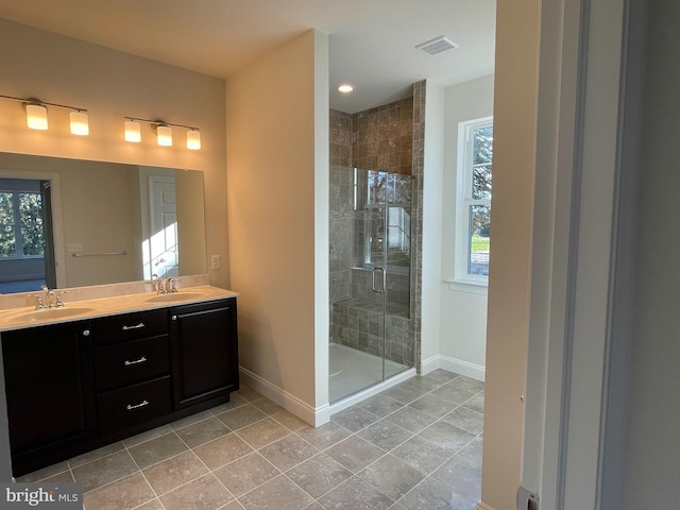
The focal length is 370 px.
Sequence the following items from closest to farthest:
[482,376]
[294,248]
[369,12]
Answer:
[369,12] < [294,248] < [482,376]

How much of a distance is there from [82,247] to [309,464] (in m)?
2.26

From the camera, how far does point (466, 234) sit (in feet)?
11.6

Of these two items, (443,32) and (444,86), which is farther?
(444,86)

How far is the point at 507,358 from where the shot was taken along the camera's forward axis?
166 cm

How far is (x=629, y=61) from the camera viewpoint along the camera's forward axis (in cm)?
50

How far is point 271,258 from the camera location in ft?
9.86

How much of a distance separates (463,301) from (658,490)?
306 cm

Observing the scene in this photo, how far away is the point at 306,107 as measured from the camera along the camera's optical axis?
2562mm

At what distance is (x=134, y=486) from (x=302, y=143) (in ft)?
7.67

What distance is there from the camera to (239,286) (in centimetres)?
344

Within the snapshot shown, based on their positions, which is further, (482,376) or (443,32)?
(482,376)

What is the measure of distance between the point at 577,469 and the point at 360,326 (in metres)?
3.47

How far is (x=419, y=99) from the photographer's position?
340 cm

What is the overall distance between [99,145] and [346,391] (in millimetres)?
2753

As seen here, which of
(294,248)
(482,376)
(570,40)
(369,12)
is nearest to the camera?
(570,40)

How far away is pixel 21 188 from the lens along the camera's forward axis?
2508mm

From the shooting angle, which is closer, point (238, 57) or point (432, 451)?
point (432, 451)

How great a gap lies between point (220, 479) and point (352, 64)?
3099 millimetres

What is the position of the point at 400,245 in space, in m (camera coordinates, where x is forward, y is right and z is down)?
(3.76, 0.61, -0.09)

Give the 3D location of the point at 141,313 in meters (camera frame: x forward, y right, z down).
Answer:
(2.52, -1.36, 0.40)

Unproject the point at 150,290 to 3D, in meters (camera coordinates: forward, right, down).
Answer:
(3.08, -1.59, 0.30)

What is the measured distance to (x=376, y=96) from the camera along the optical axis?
378 cm
